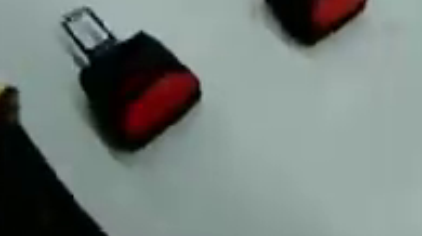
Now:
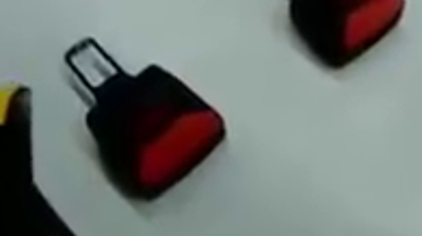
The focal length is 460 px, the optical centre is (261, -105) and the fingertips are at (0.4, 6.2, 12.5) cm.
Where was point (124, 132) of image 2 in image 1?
[112, 91]
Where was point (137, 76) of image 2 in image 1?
[126, 41]
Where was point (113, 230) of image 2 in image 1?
[97, 184]
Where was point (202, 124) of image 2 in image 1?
[181, 84]
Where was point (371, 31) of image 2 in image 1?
[337, 15]
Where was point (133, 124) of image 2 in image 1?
[120, 83]
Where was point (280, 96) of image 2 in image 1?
[255, 71]
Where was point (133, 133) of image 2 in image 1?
[120, 91]
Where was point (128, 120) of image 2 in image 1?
[117, 80]
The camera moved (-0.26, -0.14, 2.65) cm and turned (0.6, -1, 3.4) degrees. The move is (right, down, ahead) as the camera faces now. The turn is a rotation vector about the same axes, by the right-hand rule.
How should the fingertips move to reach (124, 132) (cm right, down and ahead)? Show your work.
Match in image 1: (112, 91)
Lens distortion: too large to triangulate
Depth ≈ 16.9 cm
Right of the camera ≈ -5.8 cm
Down from the camera ≈ 10.0 cm
From the fingertips = (right, down, depth) - fingertips = (-5.8, 10.0, 16.9) - (0.4, 6.2, 12.5) = (-6.2, 3.8, 4.4) cm
Between the fingers? no
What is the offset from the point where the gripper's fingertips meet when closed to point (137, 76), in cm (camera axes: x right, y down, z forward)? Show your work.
Match in image 1: (126, 41)
Lens distortion: too large to triangulate
Depth ≈ 19.8 cm
Right of the camera ≈ -5.8 cm
Down from the camera ≈ 8.5 cm
From the fingertips = (right, down, depth) - fingertips = (-5.8, 8.5, 19.8) - (0.4, 6.2, 12.5) = (-6.2, 2.3, 7.3) cm
Between the fingers? no
